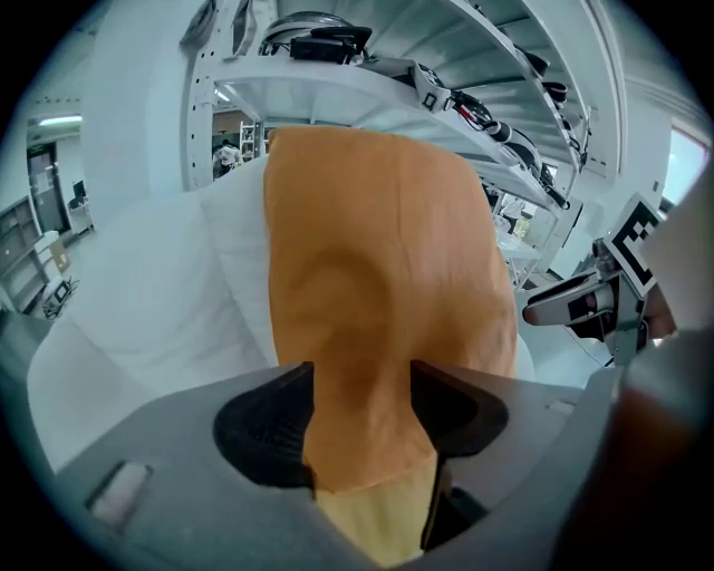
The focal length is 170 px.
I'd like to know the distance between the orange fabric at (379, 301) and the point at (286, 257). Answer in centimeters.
I'd say 9.7 cm.
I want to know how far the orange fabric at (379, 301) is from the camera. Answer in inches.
Maybe 5.7 in.
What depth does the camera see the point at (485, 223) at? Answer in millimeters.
Roughly 204 mm.
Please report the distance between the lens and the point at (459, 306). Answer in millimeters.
163 mm, roughly.
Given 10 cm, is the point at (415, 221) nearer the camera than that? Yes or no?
no
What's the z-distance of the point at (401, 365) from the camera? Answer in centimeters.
Looks like 14.0 cm.
